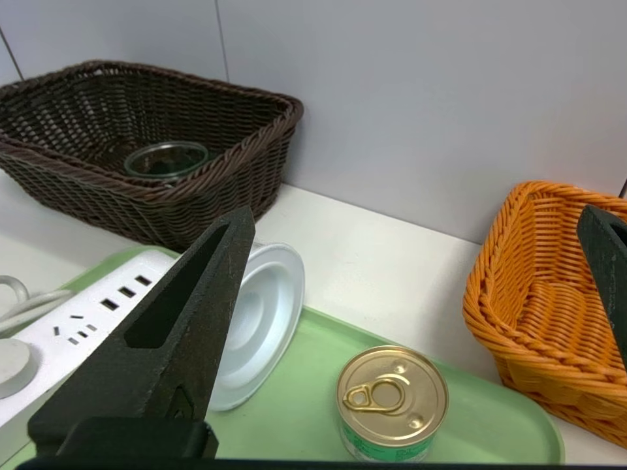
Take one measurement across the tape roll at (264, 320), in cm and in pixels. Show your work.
Physical size ≈ 10.9 cm
Edge pixels: (243, 403), (285, 245)
Apparent size = √((285 - 243)² + (403 - 245)²) = 163 px
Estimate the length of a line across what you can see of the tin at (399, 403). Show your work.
Physical size ≈ 6.4 cm
Edge pixels: (336, 399), (447, 407)
Apparent size = √((447 - 336)² + (407 - 399)²) = 111 px
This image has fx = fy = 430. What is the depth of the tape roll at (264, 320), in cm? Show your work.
Distance from the camera = focal length × physical size / apparent size = 430 × 10.9 / 163 = 28.8 cm
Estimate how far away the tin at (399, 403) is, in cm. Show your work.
Distance from the camera = focal length × physical size / apparent size = 430 × 6.4 / 111 = 24.8 cm
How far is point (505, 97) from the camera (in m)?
0.348
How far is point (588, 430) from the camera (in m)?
0.284
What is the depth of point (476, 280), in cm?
26.4
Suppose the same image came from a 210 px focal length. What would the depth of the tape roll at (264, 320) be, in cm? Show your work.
Distance from the camera = focal length × physical size / apparent size = 210 × 10.9 / 163 = 14.0 cm
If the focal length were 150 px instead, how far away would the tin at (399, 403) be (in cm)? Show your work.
Distance from the camera = focal length × physical size / apparent size = 150 × 6.4 / 111 = 8.6 cm
